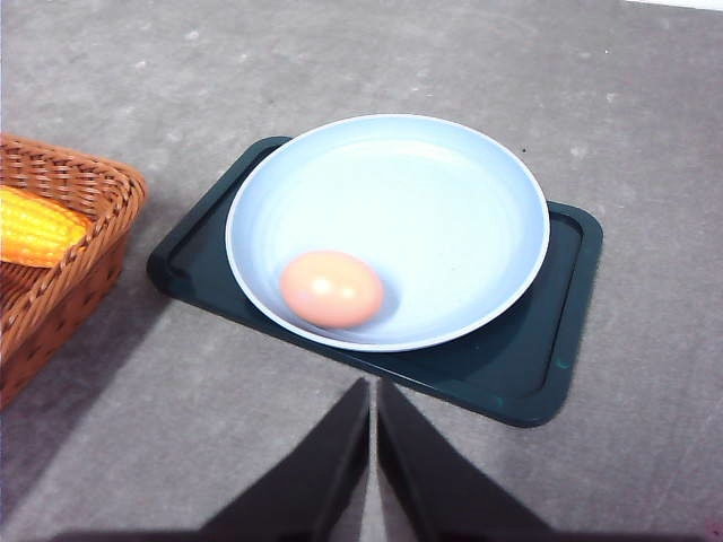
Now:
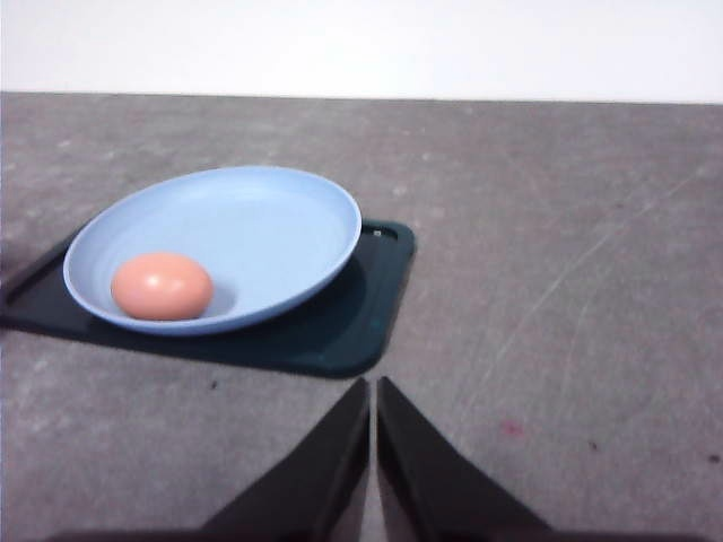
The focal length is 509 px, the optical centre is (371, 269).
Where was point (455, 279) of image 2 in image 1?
[651, 303]
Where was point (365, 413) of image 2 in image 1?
on the gripper
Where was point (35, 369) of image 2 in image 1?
[204, 355]
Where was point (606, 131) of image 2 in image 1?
out of view
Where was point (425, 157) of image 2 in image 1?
[609, 99]
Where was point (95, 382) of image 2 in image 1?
[264, 381]
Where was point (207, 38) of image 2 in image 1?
out of view
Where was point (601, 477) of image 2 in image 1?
out of view
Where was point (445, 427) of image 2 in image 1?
[640, 517]
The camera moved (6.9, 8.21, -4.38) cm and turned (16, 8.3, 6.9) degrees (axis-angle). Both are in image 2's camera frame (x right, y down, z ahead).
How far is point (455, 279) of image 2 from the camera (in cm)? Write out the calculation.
Match in image 1: (651, 303)
Lens distortion: small
Corrected for the turn = (651, 303) rotated by (-16, -8.3, -6.9) degrees = (583, 415)
Parallax in y = 415 - 279 = 136 px
Pixels from centre = 415 - 269 = 146 px
Depth = (focal length * move down - pixels from centre * move ahead) / parallax = (509 * 8.21 - 146 * (-4.38)) / 136 = (4178.89 - (-639.48)) / 136 = 4818.37 / 136 = 35.4 cm
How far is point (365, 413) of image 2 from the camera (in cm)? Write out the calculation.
Match in image 1: it moves with the camera, so can't triangulate
Depth: about 10.2 cm
